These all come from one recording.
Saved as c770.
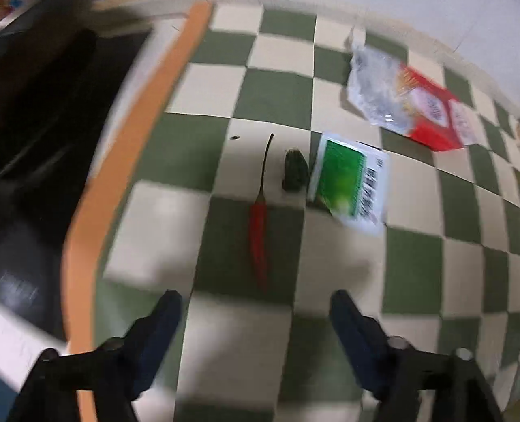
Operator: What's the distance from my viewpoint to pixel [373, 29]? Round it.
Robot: 32 centimetres
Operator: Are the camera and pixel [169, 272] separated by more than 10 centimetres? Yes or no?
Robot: yes
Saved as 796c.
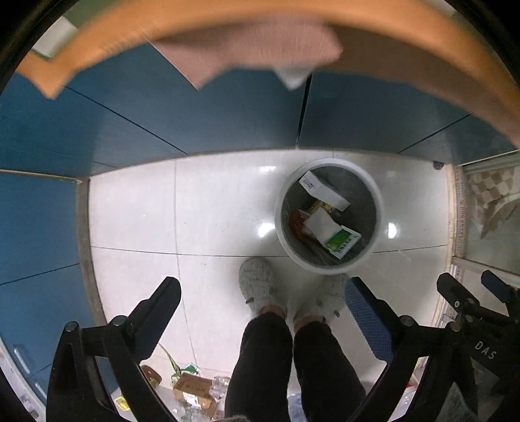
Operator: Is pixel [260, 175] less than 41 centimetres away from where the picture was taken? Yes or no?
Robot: no
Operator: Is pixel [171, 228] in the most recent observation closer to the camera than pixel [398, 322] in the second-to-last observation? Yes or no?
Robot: no
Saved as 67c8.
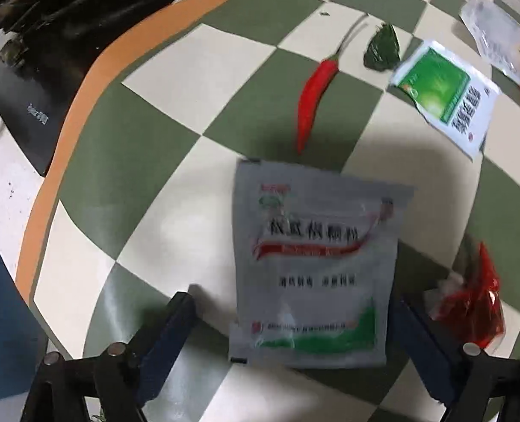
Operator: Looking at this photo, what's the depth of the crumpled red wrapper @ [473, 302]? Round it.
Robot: 10 centimetres
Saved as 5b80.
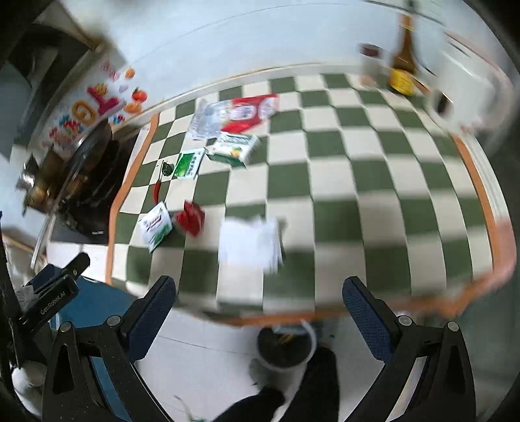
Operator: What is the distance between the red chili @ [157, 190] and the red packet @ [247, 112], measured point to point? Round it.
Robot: 29 centimetres
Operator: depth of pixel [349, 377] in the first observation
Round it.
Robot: 17 centimetres
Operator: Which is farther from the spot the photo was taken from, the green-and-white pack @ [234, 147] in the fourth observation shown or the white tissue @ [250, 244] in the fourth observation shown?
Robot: the green-and-white pack
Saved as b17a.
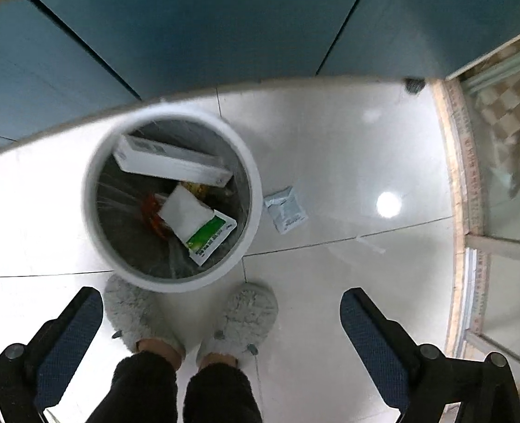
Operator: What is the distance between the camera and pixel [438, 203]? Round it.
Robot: 58 centimetres
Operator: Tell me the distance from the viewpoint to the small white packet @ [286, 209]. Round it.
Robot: 54 centimetres
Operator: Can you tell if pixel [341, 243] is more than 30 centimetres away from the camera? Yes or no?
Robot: yes
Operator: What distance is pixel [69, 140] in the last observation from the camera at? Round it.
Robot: 50 centimetres
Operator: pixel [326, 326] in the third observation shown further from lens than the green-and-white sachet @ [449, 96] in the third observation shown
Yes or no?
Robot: no
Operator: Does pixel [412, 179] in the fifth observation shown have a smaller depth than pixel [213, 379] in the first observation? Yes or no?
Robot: no
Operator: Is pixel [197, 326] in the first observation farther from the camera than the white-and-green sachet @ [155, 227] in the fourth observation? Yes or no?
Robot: no
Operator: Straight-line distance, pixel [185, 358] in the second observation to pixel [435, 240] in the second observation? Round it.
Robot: 114 centimetres
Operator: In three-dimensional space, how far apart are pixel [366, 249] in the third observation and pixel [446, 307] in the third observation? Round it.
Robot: 6 centimetres
